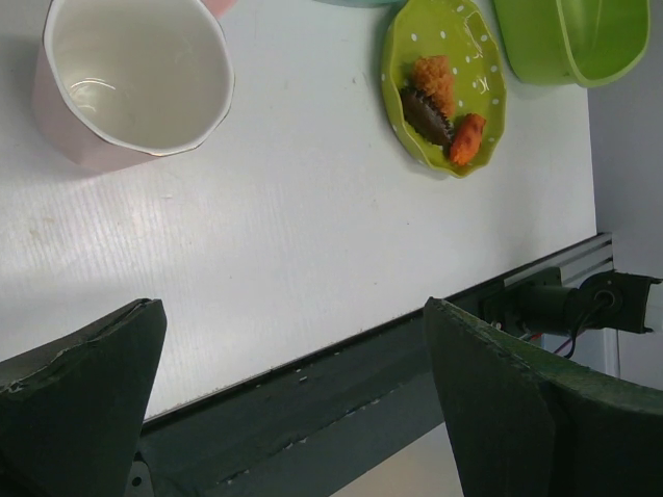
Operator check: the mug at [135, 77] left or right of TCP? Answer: left
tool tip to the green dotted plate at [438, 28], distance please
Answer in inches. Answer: 17.3 inches
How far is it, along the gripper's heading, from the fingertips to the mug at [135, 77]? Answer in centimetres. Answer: 17.4 centimetres
